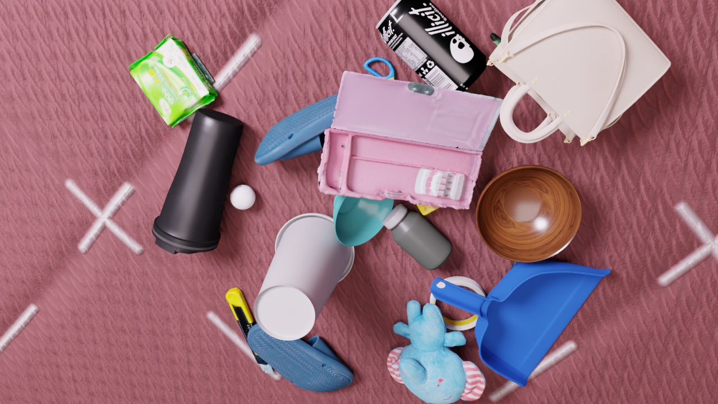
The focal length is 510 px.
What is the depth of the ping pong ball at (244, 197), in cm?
83.6
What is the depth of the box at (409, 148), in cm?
71.7
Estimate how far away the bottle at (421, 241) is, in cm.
81.0
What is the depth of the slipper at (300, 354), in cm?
91.6
